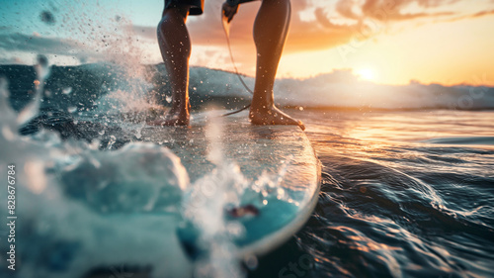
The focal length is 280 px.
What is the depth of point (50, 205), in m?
0.56
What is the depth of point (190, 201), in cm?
61.4
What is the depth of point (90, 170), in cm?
60.2
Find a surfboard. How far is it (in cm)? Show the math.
Position in the image: (252, 166)
Endpoints: (147, 127), (311, 212)
Size in the image = sqrt((311 - 147)**2 + (212 - 127)**2) = 185 px
True size ~ 60.0 cm
Depth = focal length * true size / size in the image = 280 * 60.0 / 185 = 90.8 cm
